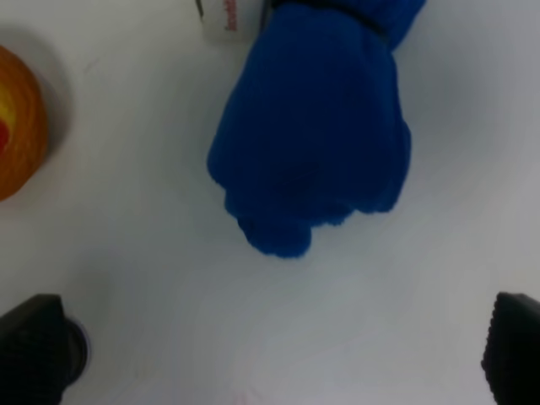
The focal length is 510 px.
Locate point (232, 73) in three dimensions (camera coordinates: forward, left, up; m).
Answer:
(0.237, 0.018, 0.060)

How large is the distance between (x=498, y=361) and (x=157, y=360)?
154mm

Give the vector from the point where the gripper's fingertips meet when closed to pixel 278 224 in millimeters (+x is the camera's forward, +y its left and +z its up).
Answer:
(76, 0, 22)

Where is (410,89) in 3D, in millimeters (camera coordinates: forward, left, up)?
(232, -62, 51)

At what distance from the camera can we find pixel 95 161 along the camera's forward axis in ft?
0.778

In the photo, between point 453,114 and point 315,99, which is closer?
point 315,99

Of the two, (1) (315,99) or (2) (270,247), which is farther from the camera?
(2) (270,247)

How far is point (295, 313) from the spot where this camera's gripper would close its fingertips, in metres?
0.108

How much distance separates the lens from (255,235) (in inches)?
8.15

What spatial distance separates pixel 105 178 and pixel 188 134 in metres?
0.043

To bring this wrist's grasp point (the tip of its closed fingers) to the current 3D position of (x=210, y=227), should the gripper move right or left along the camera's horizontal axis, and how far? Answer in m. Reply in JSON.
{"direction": "left", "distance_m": 0.030}

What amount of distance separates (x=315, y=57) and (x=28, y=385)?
13.3 centimetres

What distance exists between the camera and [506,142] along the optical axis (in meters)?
0.228

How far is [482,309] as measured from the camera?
0.221 meters

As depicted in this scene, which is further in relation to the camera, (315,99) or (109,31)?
(109,31)

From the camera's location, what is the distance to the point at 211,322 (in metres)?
0.228

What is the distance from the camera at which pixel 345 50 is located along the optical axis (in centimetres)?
18.2

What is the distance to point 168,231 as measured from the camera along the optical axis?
0.232m

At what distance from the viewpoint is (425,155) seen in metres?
0.229

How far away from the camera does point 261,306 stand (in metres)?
0.227

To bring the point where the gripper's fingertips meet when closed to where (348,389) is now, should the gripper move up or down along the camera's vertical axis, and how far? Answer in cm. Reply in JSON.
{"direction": "down", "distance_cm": 5.0}

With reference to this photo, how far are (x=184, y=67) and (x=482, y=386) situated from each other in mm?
191

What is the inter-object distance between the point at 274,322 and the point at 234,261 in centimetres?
3.2

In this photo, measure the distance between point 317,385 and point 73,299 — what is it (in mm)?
114

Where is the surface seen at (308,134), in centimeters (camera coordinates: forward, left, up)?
(17.6, -1.3, 2.4)
